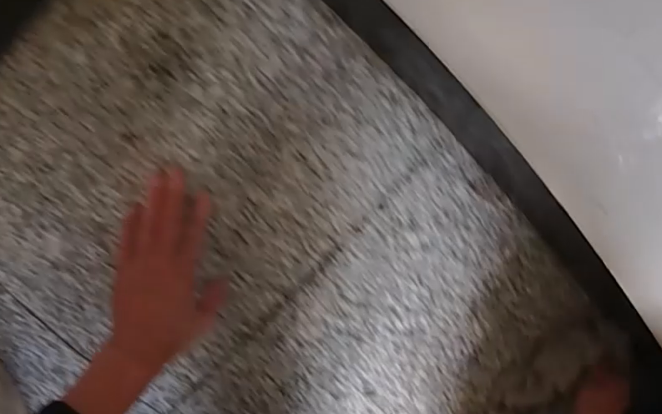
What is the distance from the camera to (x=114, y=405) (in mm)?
328

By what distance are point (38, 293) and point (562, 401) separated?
22.51 inches

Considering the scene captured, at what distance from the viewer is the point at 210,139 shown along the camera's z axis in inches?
17.01

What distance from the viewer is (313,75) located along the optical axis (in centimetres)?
43.6

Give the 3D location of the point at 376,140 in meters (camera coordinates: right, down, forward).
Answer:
(0.041, -0.059, 0.459)

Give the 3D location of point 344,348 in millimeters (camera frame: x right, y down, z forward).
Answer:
(14, 143, 505)

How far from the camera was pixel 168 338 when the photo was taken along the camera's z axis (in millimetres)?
377

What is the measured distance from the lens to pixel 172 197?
42.2cm

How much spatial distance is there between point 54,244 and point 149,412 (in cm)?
20.3

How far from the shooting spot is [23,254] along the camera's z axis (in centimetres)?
42.6

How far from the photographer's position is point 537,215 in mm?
509

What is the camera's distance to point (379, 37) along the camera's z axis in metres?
0.437

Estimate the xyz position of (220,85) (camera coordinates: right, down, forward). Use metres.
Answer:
(-0.094, -0.103, 0.423)

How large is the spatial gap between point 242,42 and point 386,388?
0.379 meters

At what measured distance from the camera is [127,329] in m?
0.367
